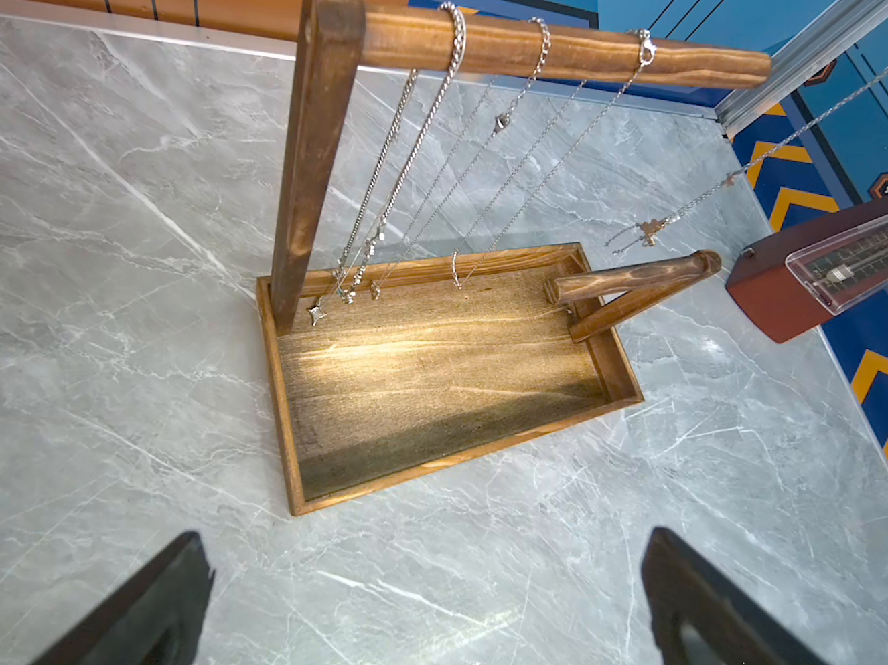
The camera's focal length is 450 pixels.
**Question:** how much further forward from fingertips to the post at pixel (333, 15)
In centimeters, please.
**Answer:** About 9.0 centimeters

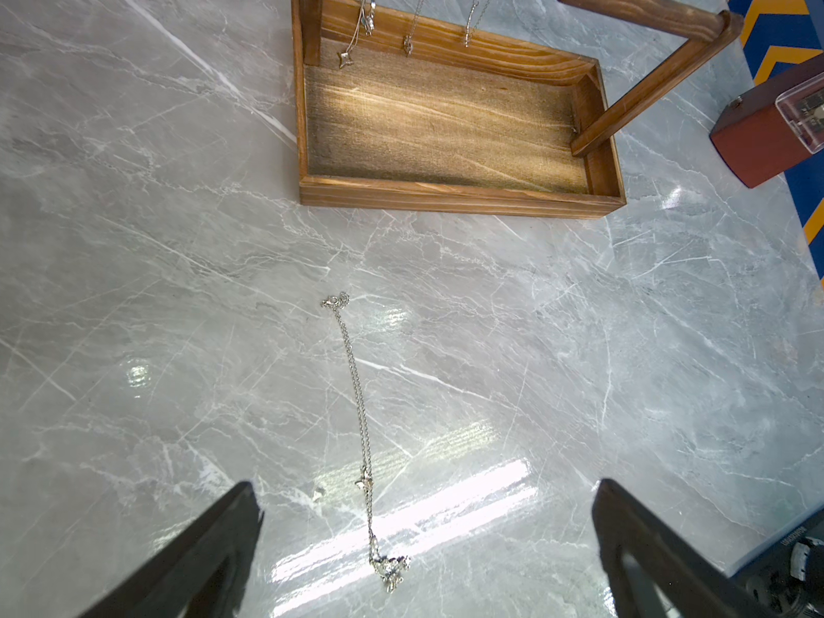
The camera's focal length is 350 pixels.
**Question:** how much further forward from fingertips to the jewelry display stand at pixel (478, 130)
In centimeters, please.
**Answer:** About 30.9 centimeters

